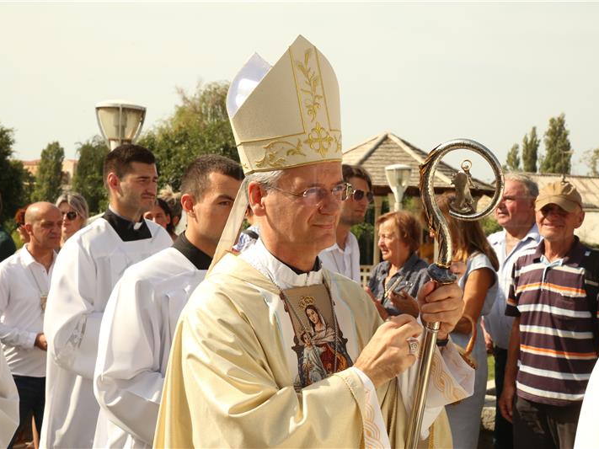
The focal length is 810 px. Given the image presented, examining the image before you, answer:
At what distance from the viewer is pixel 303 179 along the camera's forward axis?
2.67 m

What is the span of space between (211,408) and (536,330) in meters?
2.80

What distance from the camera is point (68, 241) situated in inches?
196

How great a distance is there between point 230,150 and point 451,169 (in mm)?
15934

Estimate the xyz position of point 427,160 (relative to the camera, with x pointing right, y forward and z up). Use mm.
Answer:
(381, 2401, 190)

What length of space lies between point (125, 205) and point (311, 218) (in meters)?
2.78

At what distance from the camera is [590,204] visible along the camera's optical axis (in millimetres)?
29613

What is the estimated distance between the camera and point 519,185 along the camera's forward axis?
18.6 feet

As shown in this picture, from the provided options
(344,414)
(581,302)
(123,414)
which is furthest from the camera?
(581,302)

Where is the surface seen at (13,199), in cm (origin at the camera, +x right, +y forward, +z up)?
(-1385, 3943, 123)

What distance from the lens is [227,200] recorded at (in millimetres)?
3833

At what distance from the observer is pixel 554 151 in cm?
5605

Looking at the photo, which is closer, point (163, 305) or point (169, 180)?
point (163, 305)

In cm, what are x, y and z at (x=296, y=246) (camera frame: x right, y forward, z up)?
(-1, 265, -7)

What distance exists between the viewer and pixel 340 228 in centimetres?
572

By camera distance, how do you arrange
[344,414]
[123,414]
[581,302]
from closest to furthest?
[344,414], [123,414], [581,302]

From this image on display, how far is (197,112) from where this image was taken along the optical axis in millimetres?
46924

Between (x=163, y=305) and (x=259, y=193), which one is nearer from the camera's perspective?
(x=259, y=193)

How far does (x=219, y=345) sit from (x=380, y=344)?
48 centimetres

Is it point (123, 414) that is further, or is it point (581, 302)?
point (581, 302)

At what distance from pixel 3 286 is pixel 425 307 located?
4395 millimetres

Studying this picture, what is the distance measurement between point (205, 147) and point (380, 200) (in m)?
15.0

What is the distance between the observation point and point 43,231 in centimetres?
628
